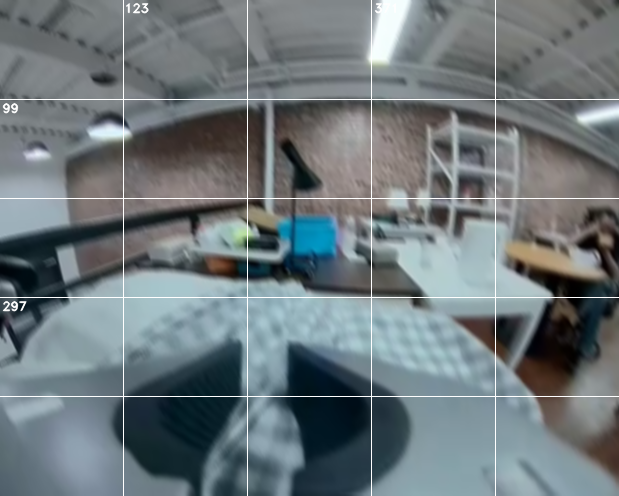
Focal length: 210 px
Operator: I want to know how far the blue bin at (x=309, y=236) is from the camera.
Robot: 3.4 feet
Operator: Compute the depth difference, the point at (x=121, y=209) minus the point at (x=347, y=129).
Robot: 1.7 feet
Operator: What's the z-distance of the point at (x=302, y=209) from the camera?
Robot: 9.5 feet
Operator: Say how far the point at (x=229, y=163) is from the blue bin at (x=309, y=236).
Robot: 8.1 feet
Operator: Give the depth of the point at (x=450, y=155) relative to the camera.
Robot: 8.4 feet
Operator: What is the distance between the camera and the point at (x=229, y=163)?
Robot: 9.3 feet
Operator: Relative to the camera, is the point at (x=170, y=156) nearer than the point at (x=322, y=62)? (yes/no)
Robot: No
